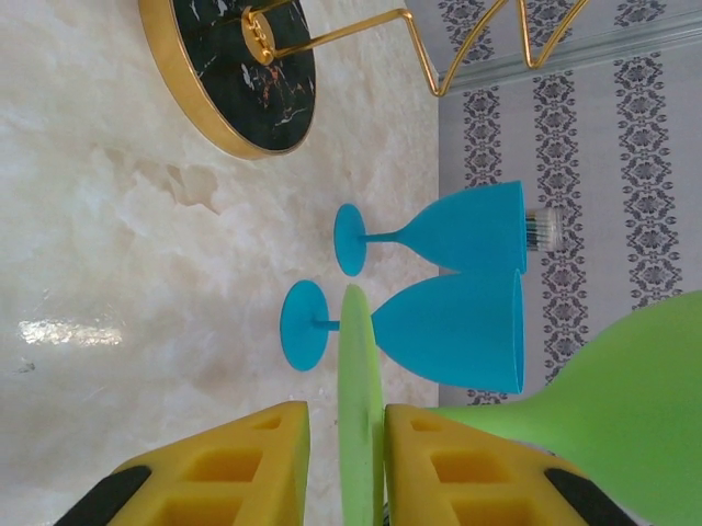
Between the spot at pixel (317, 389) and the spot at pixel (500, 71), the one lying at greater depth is the spot at pixel (500, 71).
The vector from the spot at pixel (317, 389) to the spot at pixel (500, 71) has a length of 29.8 inches.
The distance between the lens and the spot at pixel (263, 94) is 11.2 inches.
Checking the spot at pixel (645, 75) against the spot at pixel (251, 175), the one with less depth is the spot at pixel (251, 175).
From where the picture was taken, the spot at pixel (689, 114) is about 27.8 inches away.
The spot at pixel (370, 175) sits 19.8 inches from the camera.
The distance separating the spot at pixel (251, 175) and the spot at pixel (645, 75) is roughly 30.9 inches.
